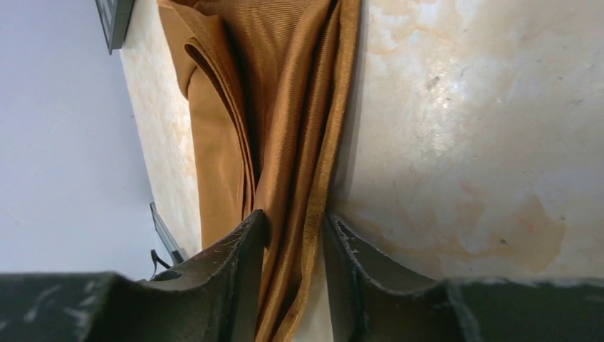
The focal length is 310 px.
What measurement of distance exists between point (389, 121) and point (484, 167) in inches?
1.36

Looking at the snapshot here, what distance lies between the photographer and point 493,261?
9.0 centimetres

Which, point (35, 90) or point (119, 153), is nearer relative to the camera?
point (35, 90)

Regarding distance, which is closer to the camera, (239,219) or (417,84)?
(417,84)

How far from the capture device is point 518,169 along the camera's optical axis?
7.8 centimetres

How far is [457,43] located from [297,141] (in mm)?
74

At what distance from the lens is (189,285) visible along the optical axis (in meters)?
0.06

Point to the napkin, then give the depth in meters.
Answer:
(284, 107), 0.130 meters

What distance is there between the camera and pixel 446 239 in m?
0.10

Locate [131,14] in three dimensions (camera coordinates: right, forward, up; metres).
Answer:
(-0.230, 0.410, 0.213)

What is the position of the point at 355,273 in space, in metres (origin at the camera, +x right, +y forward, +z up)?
(0.013, 0.077, -0.025)

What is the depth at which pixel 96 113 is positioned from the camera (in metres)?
0.62

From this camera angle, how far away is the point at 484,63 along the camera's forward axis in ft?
0.26

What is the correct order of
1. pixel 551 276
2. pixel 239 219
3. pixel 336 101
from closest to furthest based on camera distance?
pixel 551 276, pixel 336 101, pixel 239 219

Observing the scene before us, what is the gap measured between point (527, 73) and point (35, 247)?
83.5cm

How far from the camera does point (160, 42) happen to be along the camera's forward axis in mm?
325

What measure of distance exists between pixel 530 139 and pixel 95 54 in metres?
0.72

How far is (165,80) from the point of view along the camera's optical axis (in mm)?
349
